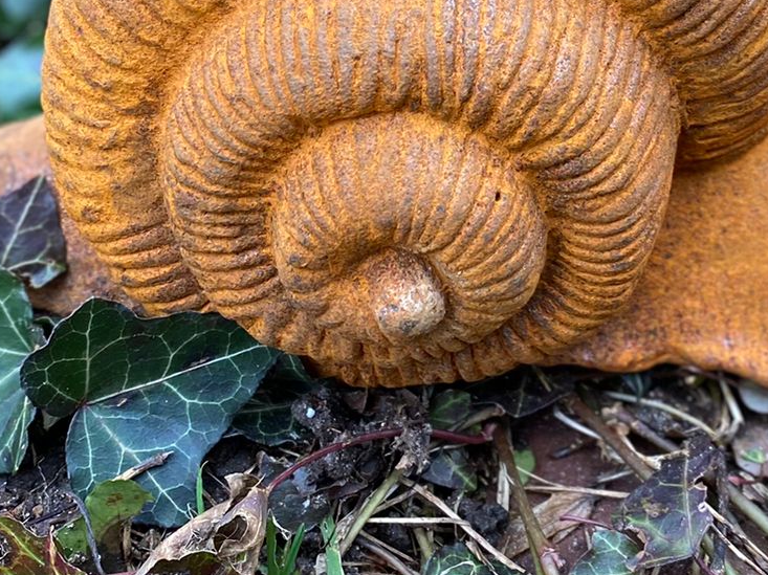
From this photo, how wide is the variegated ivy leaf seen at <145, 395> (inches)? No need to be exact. 2
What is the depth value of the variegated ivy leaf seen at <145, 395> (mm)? 499
